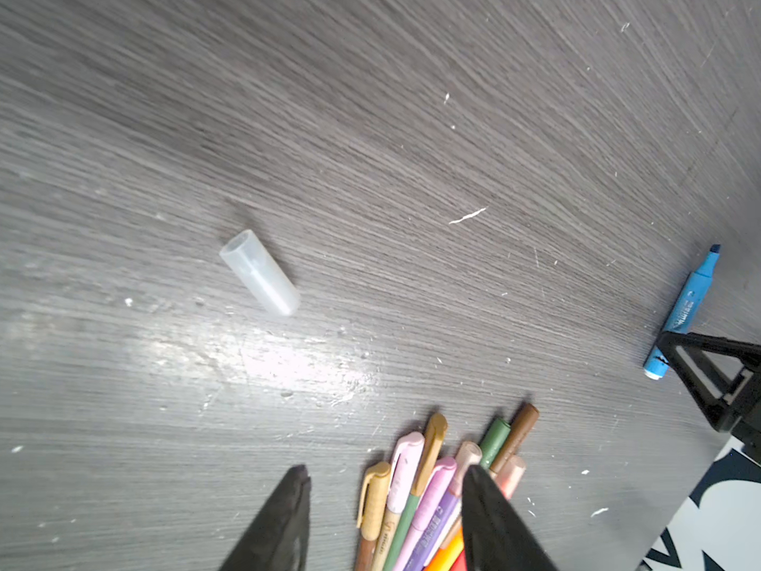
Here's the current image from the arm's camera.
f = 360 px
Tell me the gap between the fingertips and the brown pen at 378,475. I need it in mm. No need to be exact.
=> 144
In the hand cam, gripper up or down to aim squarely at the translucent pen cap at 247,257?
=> up
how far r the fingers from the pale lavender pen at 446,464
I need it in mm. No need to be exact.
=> 179
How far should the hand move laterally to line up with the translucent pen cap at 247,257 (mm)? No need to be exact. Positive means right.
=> -53
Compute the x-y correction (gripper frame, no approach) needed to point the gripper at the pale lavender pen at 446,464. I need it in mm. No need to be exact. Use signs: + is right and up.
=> [48, -132]
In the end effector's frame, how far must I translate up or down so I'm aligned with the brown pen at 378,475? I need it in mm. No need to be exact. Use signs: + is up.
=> -113
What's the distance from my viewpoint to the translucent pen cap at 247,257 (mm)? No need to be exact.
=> 144
